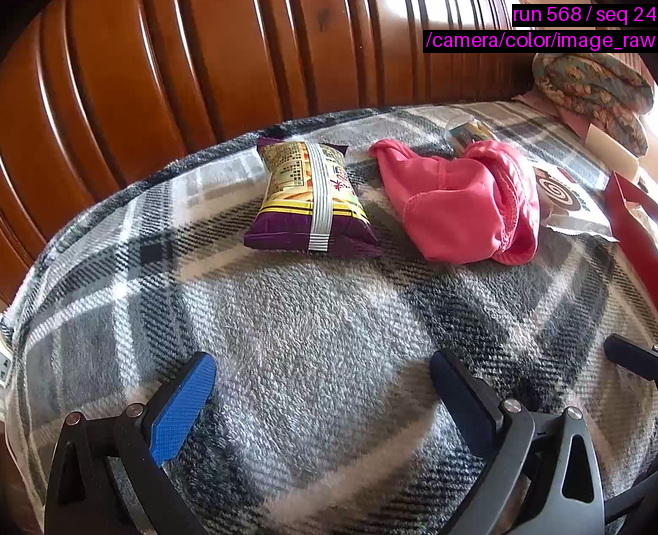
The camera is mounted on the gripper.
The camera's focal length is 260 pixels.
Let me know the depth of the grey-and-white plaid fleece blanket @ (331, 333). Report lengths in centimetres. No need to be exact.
11 cm

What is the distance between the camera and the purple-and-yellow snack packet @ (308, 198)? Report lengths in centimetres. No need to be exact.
13 cm

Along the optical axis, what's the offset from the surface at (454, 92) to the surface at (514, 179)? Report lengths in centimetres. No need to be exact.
-25 cm

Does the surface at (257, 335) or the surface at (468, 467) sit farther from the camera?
the surface at (257, 335)

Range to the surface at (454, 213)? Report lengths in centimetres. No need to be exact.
12 cm

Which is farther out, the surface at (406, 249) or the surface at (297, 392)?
the surface at (406, 249)

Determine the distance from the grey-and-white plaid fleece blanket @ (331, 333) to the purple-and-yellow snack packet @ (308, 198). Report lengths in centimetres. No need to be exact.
7 cm

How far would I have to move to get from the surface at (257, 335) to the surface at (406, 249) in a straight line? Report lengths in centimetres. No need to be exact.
9 cm

